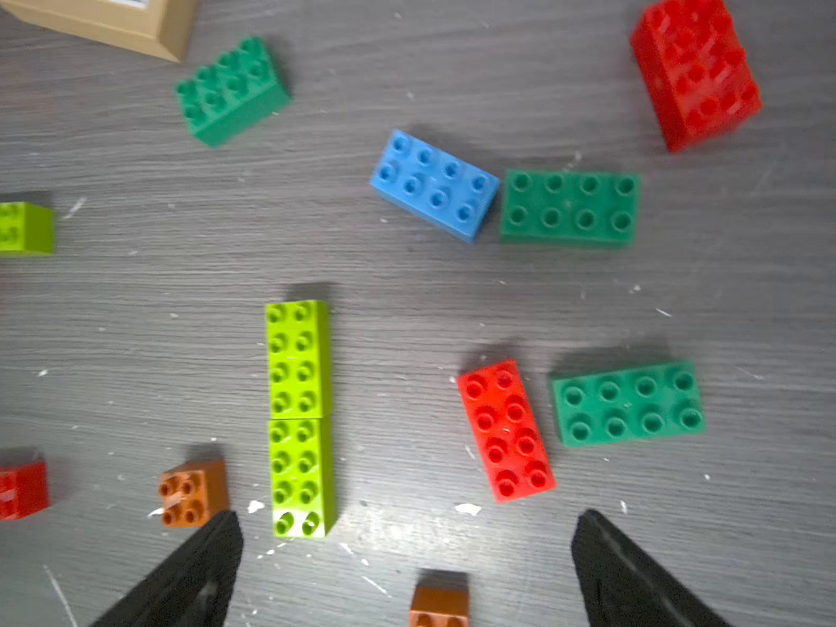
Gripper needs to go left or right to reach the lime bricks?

left

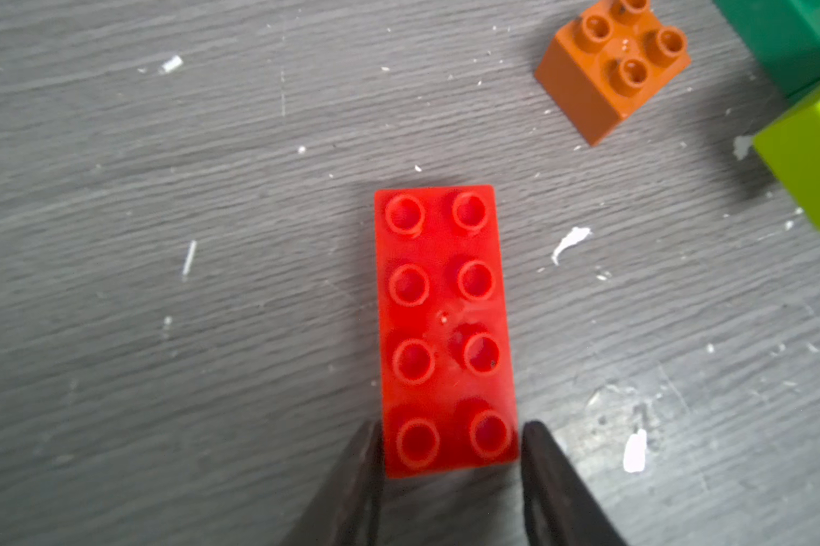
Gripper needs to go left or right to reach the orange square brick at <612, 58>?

right

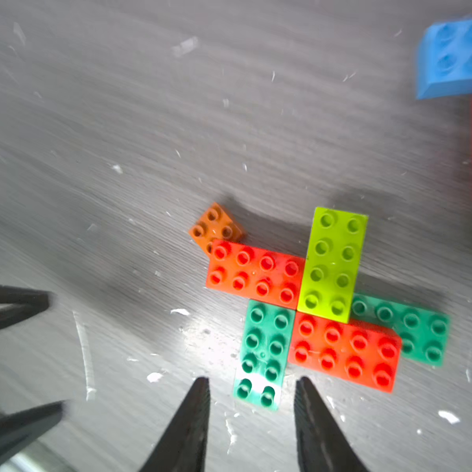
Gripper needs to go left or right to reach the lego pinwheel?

right

